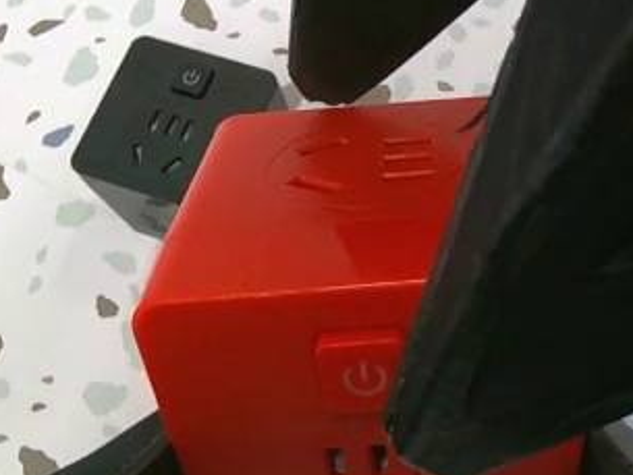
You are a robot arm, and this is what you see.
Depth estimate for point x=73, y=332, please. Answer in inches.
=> 14.6
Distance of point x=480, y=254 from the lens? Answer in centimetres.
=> 6.6
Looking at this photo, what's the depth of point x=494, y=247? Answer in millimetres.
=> 63
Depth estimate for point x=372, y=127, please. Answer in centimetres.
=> 14.0
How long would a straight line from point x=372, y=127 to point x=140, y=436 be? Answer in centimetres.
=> 6.2
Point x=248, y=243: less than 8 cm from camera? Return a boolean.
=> false
